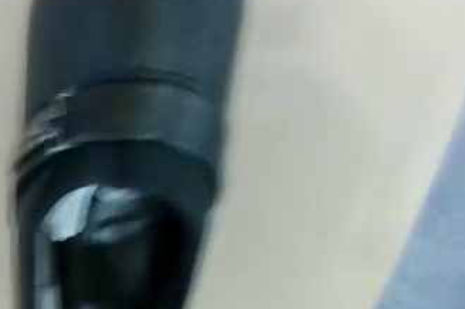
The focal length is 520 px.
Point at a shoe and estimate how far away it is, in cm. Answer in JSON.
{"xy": [131, 141], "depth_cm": 15.9}
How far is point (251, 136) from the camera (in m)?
0.266
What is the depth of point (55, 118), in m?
0.170
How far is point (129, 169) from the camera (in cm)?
15.8
